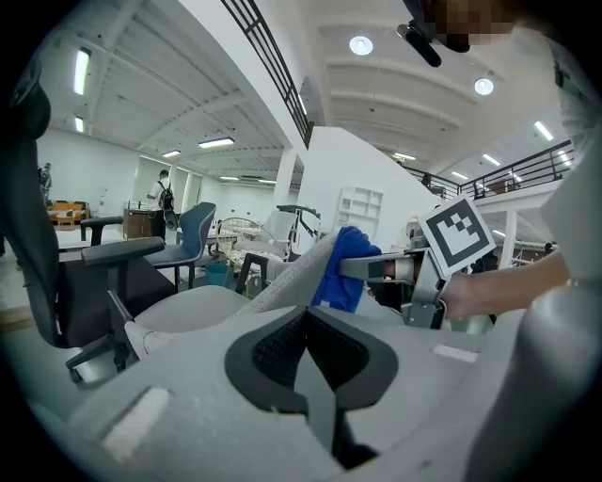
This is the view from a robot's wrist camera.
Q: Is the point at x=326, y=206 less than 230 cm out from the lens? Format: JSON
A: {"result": false}
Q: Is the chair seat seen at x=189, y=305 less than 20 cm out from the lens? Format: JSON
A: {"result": false}
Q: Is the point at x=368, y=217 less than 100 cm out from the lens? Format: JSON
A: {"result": false}
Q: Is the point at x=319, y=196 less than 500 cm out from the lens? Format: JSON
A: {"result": true}
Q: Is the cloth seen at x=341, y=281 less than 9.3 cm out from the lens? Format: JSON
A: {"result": false}
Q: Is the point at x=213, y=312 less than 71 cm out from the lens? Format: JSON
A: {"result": true}
